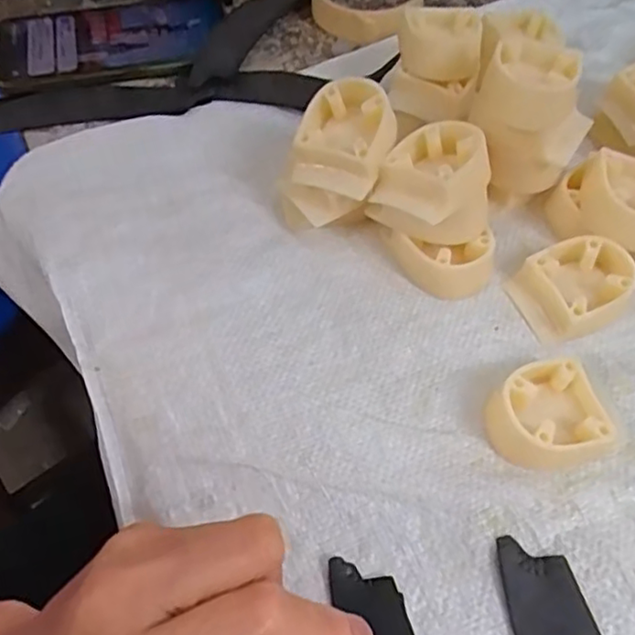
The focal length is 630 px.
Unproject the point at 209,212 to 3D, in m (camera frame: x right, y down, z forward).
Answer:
(-0.064, -0.063, 0.378)

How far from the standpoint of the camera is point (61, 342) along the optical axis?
1.255ft

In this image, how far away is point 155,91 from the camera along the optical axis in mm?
437

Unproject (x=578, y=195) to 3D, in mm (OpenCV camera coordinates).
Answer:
(148, -69, 357)

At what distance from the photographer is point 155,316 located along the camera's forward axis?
13.26 inches

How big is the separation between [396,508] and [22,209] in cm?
27.8

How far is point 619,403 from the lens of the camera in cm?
31.3

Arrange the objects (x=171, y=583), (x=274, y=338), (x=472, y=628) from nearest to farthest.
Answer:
(x=171, y=583) → (x=472, y=628) → (x=274, y=338)

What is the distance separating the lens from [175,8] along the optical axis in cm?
48.1

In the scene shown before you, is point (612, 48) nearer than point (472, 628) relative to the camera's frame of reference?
No

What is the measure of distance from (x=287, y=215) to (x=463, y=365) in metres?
0.136

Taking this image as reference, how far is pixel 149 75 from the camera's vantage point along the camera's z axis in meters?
0.443

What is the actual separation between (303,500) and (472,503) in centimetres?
7.7

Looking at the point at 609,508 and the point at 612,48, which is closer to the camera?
the point at 609,508

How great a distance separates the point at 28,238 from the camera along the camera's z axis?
14.43 inches

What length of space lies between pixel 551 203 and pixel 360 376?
0.161 meters

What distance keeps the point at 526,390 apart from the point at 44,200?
0.969 ft

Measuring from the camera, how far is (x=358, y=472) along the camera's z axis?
0.957 ft

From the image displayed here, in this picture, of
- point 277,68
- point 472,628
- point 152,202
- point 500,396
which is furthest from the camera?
point 277,68

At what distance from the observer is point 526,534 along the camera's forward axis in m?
0.278

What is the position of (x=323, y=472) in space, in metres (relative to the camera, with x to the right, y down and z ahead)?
(0.003, 0.072, 0.291)

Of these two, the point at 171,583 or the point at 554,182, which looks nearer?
the point at 171,583
